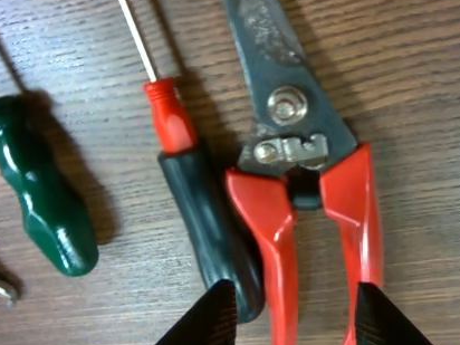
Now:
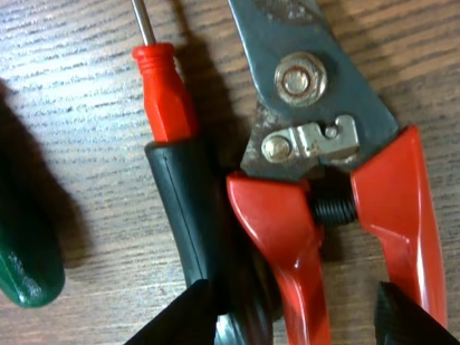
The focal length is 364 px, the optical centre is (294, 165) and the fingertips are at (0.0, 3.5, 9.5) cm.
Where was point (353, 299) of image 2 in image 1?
[319, 262]
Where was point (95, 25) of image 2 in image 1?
[133, 55]
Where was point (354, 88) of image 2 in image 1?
[326, 115]
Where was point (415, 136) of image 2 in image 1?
[368, 152]
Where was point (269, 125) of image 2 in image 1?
[261, 135]
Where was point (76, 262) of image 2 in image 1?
[106, 240]
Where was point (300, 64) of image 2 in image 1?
[288, 97]
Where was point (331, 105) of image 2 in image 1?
[308, 125]
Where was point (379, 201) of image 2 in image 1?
[339, 196]
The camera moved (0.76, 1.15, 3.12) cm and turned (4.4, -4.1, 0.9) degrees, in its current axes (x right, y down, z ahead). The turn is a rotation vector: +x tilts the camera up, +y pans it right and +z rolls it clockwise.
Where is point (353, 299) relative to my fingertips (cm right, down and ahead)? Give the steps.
Match in image 1: (319, 262)
Lens distortion: small
Corrected for the turn = (319, 262) rotated by (-4.4, 4.1, -0.9) degrees = (348, 293)
Disparity in y = 293 - 299 = -6 px, too small to triangulate
Depth by eye ≈ 11.6 cm
Right of the camera = (x - centre x) · depth / focal length = (353 - 294) · 11.6 / 364 = 1.9 cm
Down from the camera = (y - centre y) · depth / focal length = (299 - 165) · 11.6 / 364 = 4.3 cm
From the fingertips = (right, down, depth) - fingertips = (1.9, 4.3, 11.6) - (0.0, 3.5, 9.5) = (1.9, 0.8, 2.1) cm
Between the fingers? no
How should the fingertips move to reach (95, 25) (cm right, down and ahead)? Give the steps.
Match in image 1: (133, 55)
Lens distortion: small
Corrected for the turn = (133, 55) rotated by (-4.4, 4.1, -0.9) degrees = (165, 90)
Disparity in x = 165 - 95 = 70 px
Pixels from centre = 165 - 294 = -129 px
Depth = (focal length · move right - pixels from centre · move ahead) / disparity = (364 · 0.76 - (-129) · 3.12) / 70 = (276.64 - (-402.48)) / 70 = 679.12 / 70 = 9.7 cm
Right of the camera = (x - centre x) · depth / focal length = (95 - 294) · 9.7 / 364 = -5.3 cm
Down from the camera = (y - centre y) · depth / focal length = (25 - 165) · 9.7 / 364 = -3.7 cm
From the fingertips = (right, down, depth) - fingertips = (-5.3, -3.7, 9.7) - (0.0, 3.5, 9.5) = (-5.3, -7.2, 0.2) cm
Between the fingers? no
